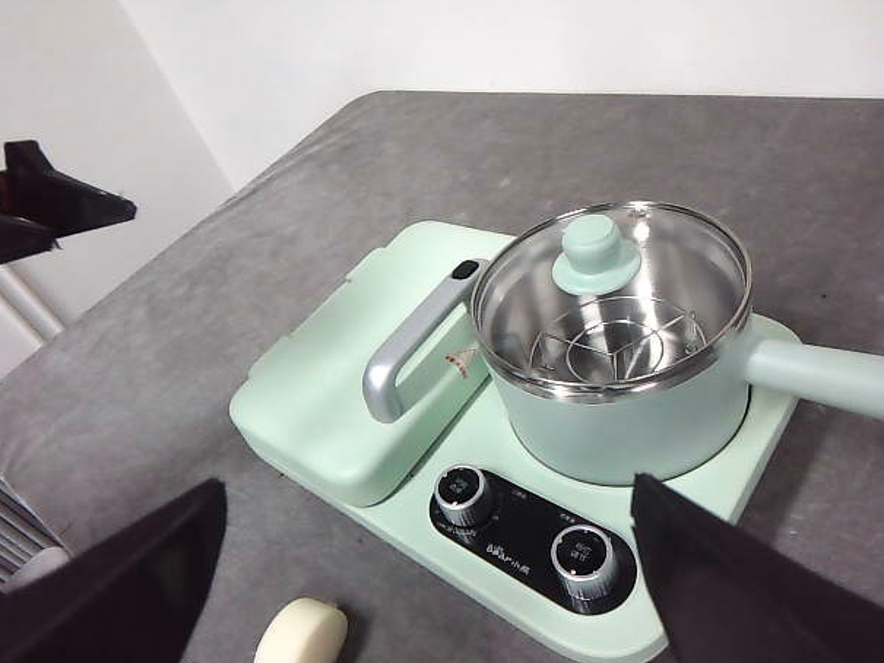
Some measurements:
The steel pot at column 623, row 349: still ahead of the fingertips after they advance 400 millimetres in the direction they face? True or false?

false

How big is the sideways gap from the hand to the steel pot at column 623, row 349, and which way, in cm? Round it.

right: 11 centimetres

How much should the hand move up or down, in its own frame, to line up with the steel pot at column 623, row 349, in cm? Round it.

down: 7 centimetres

